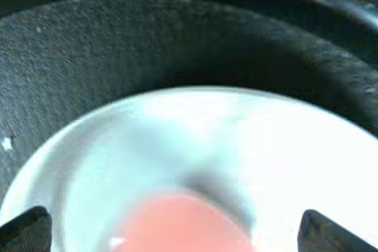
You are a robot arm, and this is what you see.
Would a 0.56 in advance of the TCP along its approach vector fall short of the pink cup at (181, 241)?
Yes.
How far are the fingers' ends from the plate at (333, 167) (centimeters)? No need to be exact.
7
